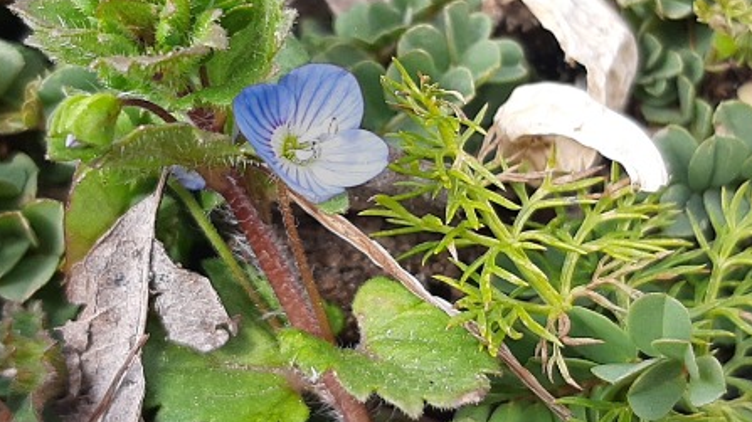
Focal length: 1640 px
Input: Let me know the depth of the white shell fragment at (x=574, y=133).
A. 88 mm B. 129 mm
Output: B
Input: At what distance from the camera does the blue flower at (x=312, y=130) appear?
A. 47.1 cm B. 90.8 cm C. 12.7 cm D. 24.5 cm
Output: C
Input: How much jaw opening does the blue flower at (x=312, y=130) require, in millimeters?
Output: 10 mm
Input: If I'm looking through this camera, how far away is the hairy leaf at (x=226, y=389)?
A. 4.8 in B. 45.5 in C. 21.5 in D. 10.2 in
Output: A
